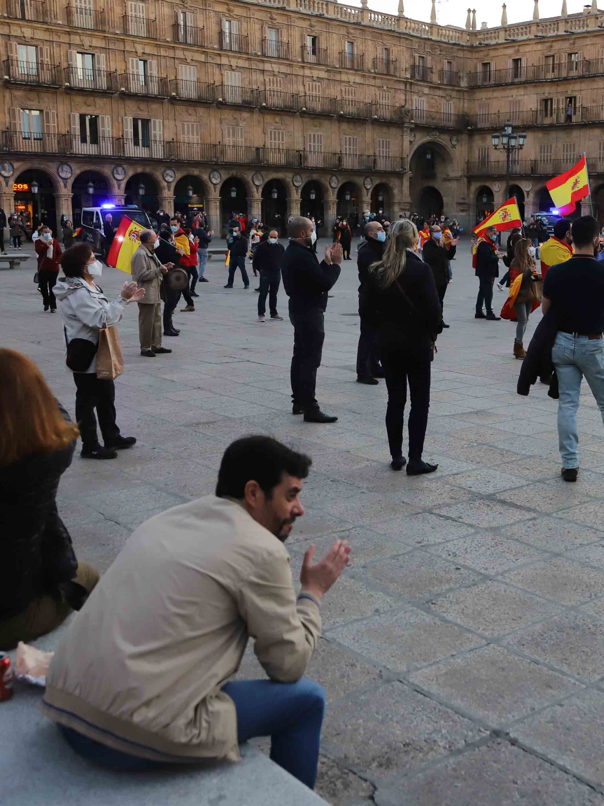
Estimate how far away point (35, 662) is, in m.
2.537
